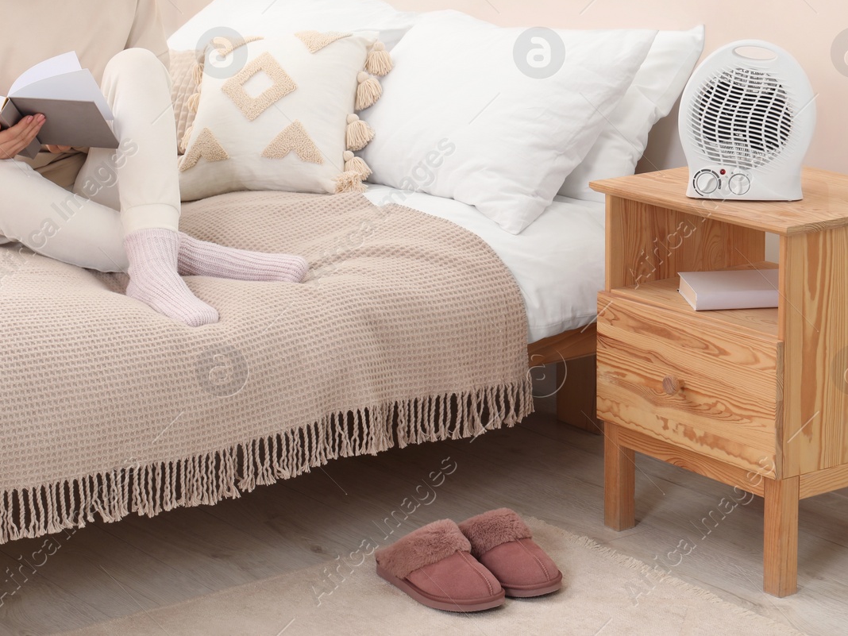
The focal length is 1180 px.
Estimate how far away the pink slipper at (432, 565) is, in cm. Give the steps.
Edge pixels: (376, 571), (491, 572)
Actual span parallel to the image plane ≈ 15.5 cm
Apparent span = √((491 − 376)² + (572 − 571)²) = 115 px
Depth = focal length × actual span / apparent span = 1180 × 15.5 / 115 = 159.0 cm
